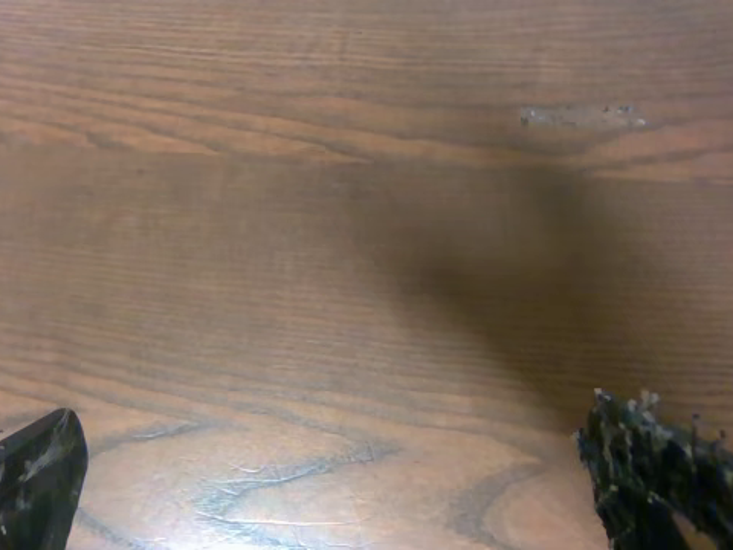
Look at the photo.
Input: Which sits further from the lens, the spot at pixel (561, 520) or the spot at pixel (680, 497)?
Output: the spot at pixel (561, 520)
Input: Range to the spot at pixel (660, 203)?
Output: 331mm
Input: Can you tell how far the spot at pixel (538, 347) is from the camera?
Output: 302mm
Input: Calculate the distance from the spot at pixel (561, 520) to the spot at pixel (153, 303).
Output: 267mm
